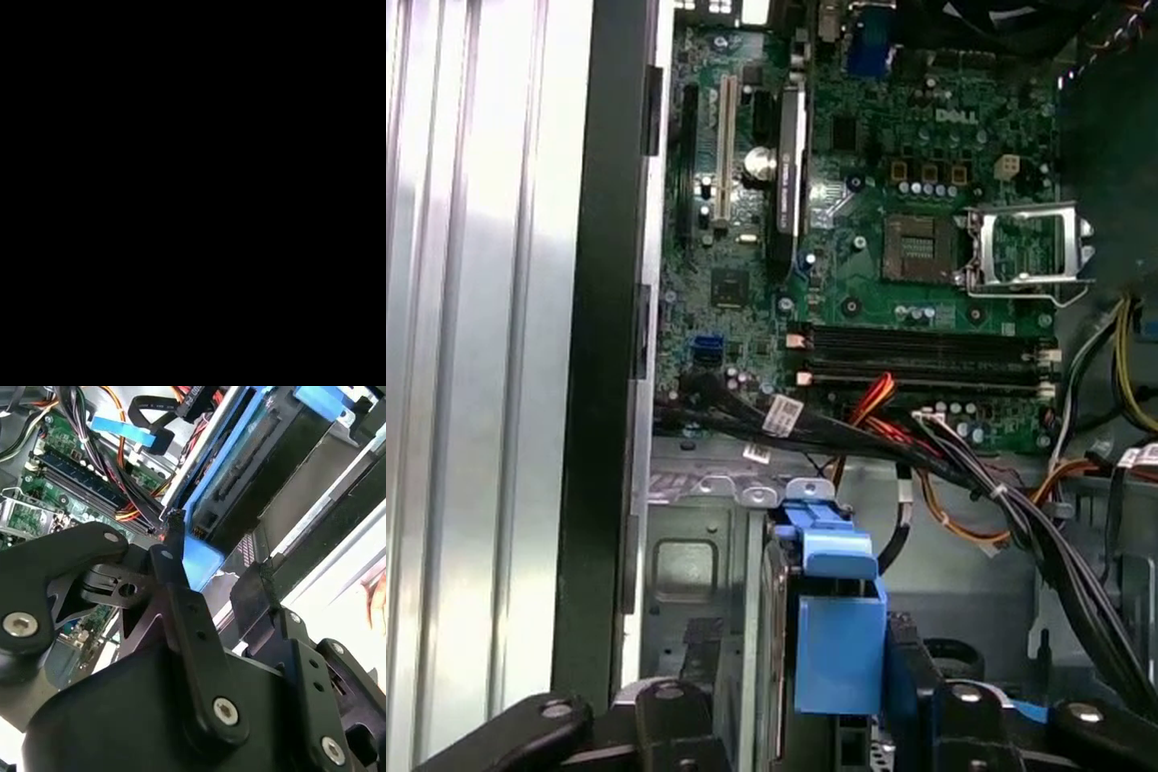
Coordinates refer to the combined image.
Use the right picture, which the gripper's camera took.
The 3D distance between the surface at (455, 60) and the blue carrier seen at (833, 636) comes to 399 millimeters.
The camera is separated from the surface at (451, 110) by 376 millimeters.
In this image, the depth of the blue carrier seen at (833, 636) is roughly 148 millimeters.
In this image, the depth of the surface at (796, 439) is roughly 301 millimeters.
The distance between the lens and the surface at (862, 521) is 383 millimeters.
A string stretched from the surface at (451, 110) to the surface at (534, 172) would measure 63 millimeters.
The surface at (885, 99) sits 385 millimeters from the camera.
